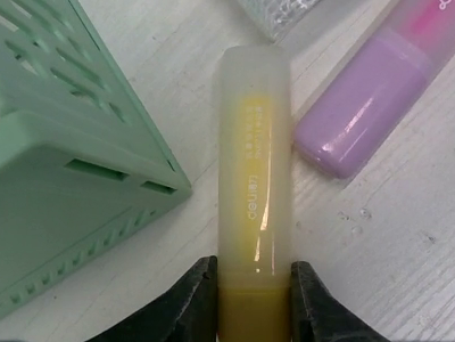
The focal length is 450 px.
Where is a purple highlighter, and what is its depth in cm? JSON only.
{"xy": [406, 68], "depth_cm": 13.5}
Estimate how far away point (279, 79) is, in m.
0.14
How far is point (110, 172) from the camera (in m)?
0.10
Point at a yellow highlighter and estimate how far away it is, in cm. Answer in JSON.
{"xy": [253, 148], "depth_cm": 13.8}
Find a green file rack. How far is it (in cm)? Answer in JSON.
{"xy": [19, 171], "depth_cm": 7.4}
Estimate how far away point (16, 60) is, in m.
0.08
